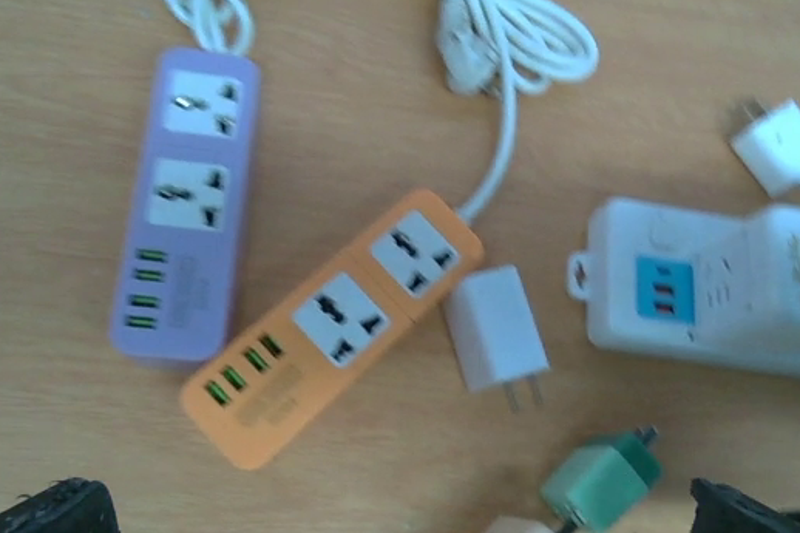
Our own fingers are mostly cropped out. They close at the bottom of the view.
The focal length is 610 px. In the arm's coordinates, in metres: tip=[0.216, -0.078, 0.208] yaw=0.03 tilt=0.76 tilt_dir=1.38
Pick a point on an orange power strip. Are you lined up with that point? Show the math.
Orange power strip: pixel (292, 362)
Where the gripper would land if lowered straight down: (310, 491)
Offset right in the picture ≈ -0.013 m
Offset up in the picture ≈ 0.056 m
Picture right, in the arm's axes = (cos(yaw), sin(yaw)) = (cos(0.03), sin(0.03)) = (1.000, 0.030)
Picture up, in the arm's axes = (-sin(yaw), cos(yaw)) = (-0.030, 1.000)
Move = offset right × picture right + offset up × picture up = -0.013 × (1.000, 0.030) + 0.056 × (-0.030, 1.000) = (-0.015, 0.056) m
Target = tip + move = (0.216, -0.078) + (-0.015, 0.056) = (0.201, -0.022) m
Length of the move = √((-0.015)² + 0.056²) = 0.058 m
Lined up (within 0.02 m)? 0.058 ≥ 0.02, so no
